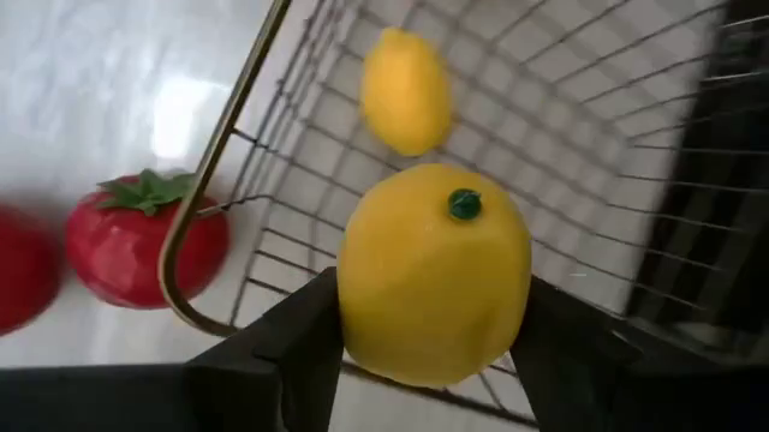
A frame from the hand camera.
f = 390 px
After turning this image a quarter turn clockwise, is the red tomato at (144, 238) above or below the yellow lemon? Answer in JSON.
=> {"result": "above"}
Shove the red tomato at (144, 238) away from the yellow round fruit at (433, 275): does it go left or right in this picture? Answer in JSON.
=> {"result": "left"}
